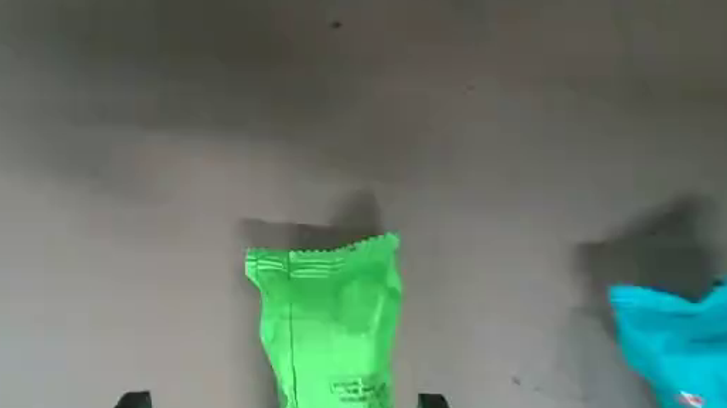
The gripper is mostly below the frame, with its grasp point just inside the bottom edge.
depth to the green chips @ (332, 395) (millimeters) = 181
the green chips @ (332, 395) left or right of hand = right
